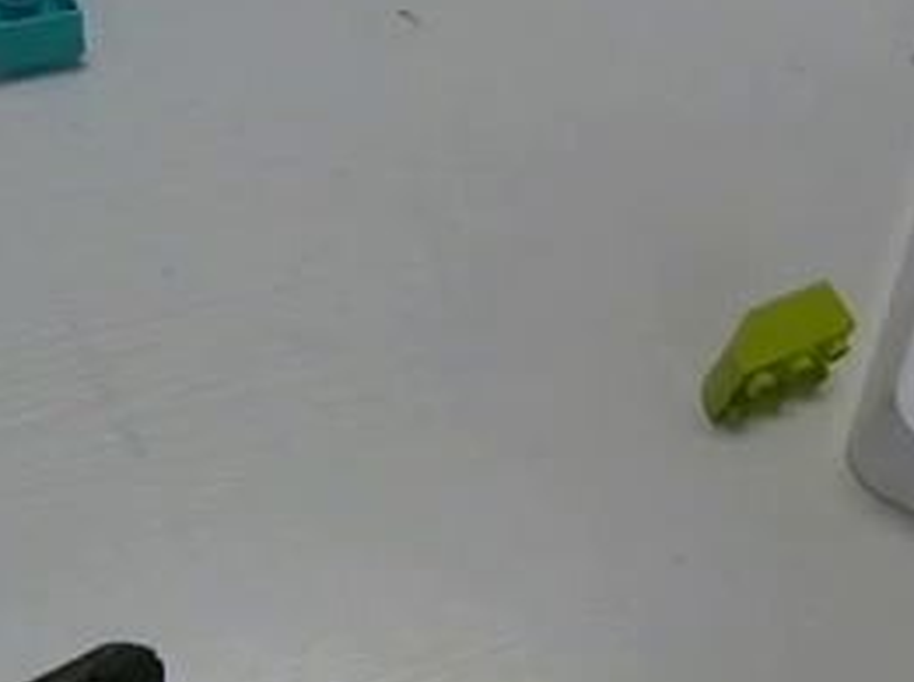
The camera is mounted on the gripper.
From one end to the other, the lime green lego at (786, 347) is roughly 5.2 centimetres.
